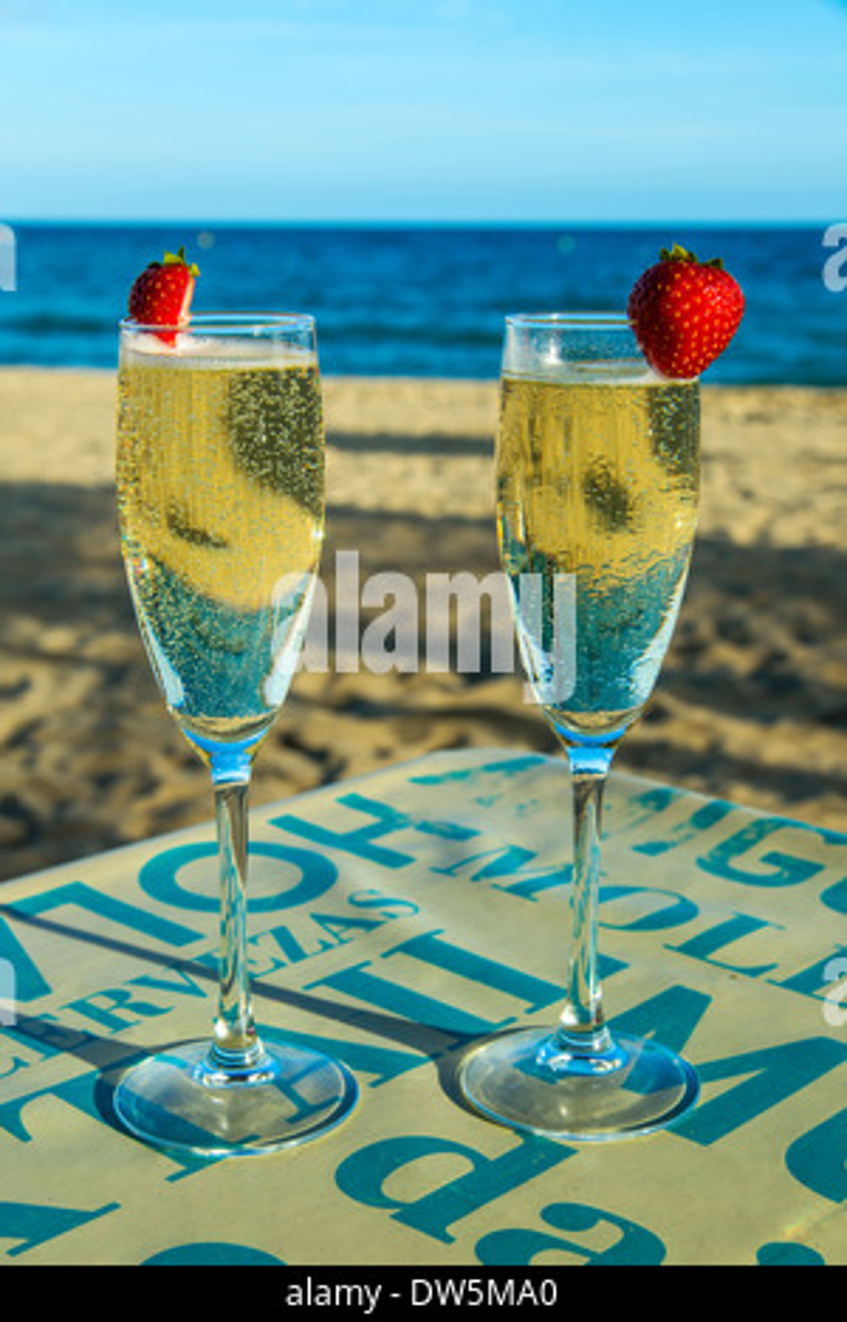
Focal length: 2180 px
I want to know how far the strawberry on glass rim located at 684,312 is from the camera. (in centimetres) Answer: ~55.1 cm
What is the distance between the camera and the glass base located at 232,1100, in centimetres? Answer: ~57.3 cm
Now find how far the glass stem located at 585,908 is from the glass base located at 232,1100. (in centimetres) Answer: ~10.7 cm
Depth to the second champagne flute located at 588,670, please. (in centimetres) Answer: ~57.7 cm
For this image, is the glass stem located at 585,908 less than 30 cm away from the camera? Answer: no
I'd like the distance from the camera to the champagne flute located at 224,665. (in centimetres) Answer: ~56.0 cm
